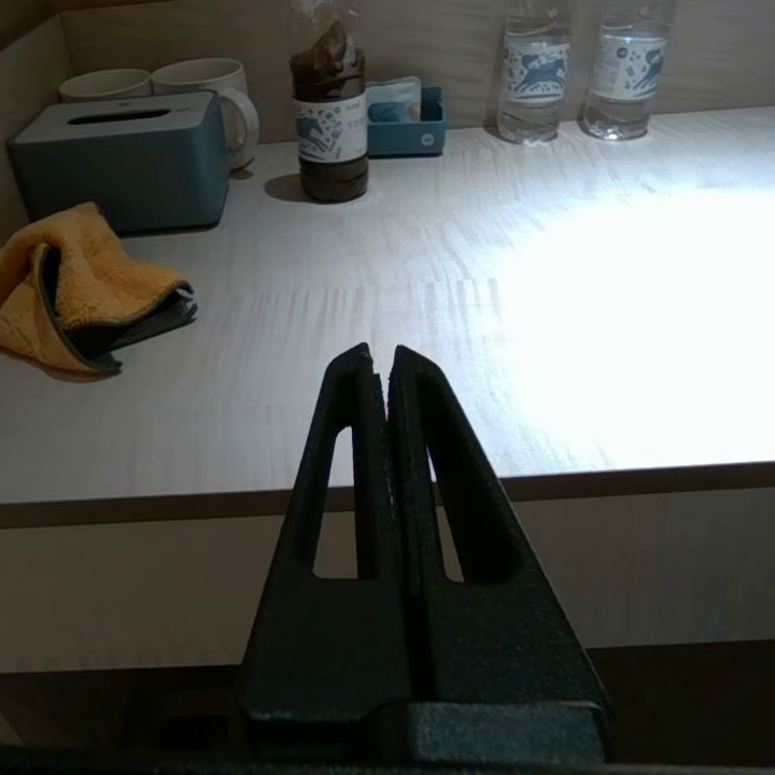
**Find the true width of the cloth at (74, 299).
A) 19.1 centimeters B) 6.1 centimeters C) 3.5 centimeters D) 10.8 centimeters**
D) 10.8 centimeters

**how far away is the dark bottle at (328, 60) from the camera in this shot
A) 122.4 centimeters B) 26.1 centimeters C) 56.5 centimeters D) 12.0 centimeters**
C) 56.5 centimeters

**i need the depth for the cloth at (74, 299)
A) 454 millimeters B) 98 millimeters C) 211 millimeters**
A) 454 millimeters

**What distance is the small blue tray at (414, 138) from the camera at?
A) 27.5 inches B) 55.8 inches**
A) 27.5 inches

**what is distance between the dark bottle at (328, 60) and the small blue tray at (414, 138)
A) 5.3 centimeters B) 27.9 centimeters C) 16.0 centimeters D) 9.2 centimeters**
C) 16.0 centimeters

